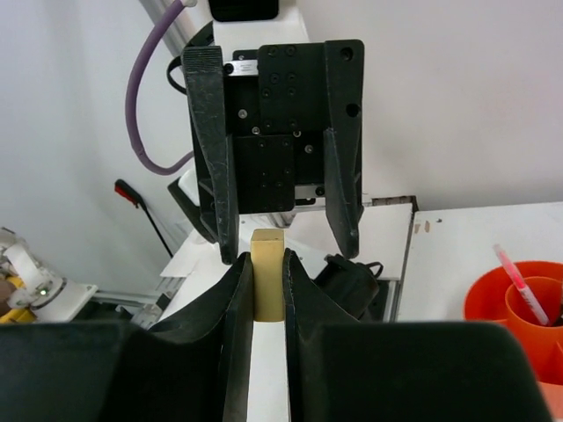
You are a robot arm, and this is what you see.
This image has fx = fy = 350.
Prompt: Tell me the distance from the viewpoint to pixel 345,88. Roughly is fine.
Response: Approximately 18 centimeters.

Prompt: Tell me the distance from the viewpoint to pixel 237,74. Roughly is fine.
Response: Approximately 19 centimeters.

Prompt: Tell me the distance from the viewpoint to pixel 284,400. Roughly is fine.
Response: Approximately 50 centimeters.

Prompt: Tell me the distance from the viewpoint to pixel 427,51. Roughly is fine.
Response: Approximately 52 centimeters.

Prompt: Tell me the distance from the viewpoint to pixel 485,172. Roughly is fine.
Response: Approximately 62 centimeters.

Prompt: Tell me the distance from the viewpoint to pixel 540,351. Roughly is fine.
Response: Approximately 34 centimeters.

